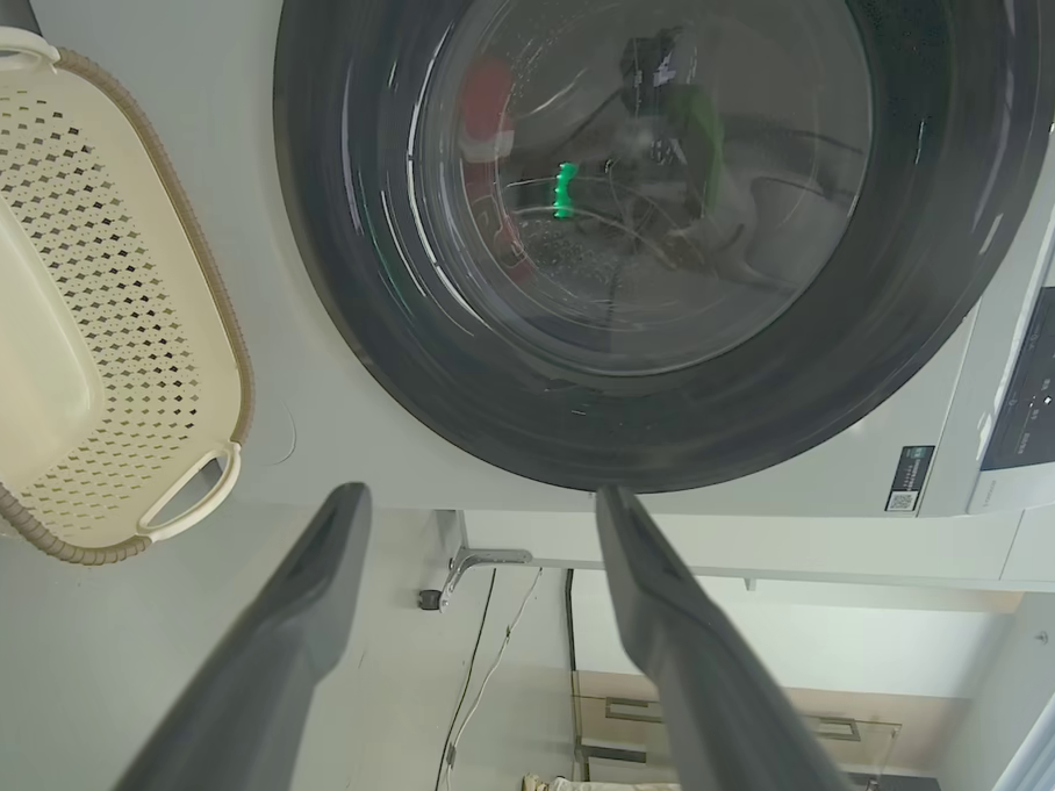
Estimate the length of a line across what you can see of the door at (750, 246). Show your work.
Actual span ≈ 43.6 cm
Edges: (299, 246), (1009, 246)
Span in the image = 1009 - 299 = 710 px
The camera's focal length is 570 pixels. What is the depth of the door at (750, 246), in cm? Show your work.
Depth = focal length · actual span / span in the image = 570 · 43.6 / 710 = 35.0 cm
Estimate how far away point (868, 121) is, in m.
0.341
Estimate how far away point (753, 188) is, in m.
0.388
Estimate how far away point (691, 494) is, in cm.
46.8
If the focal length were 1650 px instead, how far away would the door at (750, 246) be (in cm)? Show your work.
Depth = focal length · actual span / span in the image = 1650 · 43.6 / 710 = 101.3 cm
